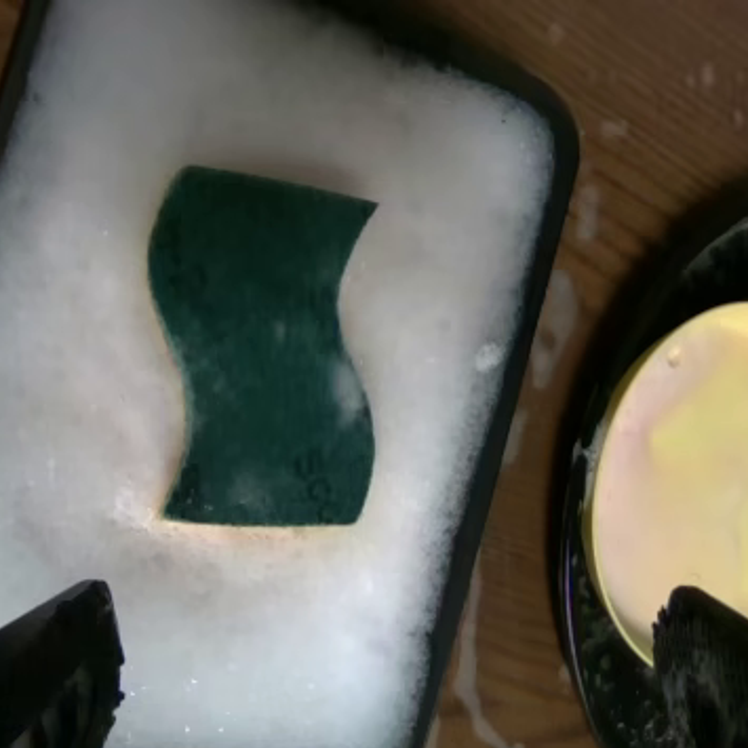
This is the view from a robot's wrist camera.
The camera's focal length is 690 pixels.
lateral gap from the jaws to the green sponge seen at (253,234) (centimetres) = 4 to the left
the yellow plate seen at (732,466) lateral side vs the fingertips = right
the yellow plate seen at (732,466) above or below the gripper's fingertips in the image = above
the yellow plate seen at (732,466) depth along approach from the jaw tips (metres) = 0.22
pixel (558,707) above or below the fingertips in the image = below
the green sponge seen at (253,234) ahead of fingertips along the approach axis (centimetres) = 15
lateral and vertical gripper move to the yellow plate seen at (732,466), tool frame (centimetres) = 17 to the right and 12 down
